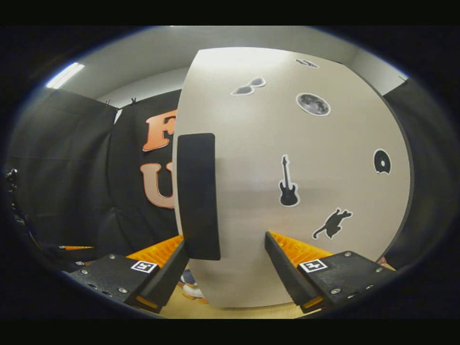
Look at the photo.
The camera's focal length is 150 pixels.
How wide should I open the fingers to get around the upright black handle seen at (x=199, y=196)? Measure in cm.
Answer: 4 centimetres
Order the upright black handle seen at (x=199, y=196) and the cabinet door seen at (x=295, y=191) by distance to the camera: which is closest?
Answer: the upright black handle
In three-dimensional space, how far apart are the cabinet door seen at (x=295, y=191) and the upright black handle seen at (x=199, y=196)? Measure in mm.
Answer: 106 millimetres
